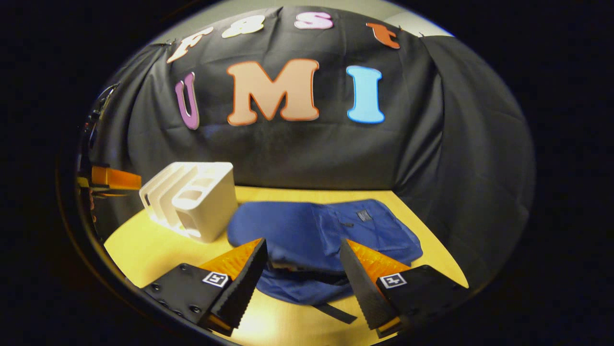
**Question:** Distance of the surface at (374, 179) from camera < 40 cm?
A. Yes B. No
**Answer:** B

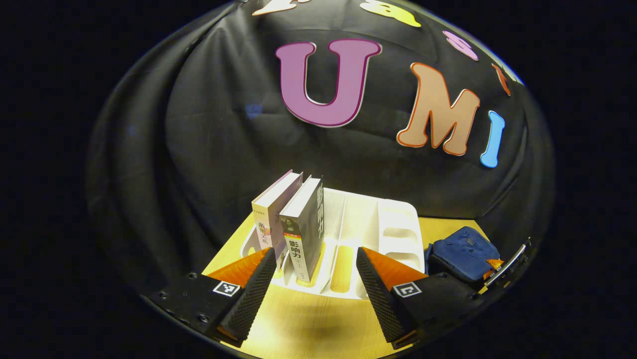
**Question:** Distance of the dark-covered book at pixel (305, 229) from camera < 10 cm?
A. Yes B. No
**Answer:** B

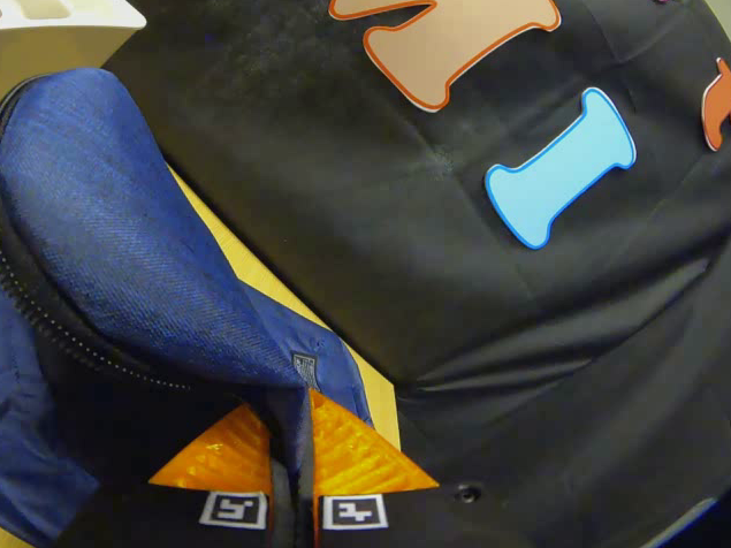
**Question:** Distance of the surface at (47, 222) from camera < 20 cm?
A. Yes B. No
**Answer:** A

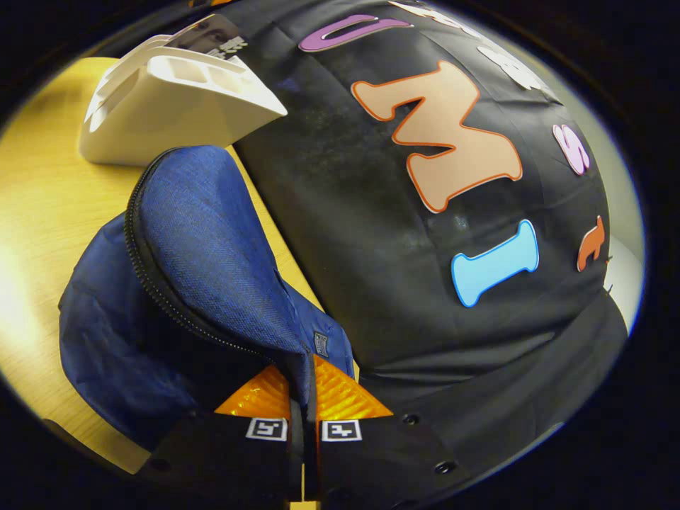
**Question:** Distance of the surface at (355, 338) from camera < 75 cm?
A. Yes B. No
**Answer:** A

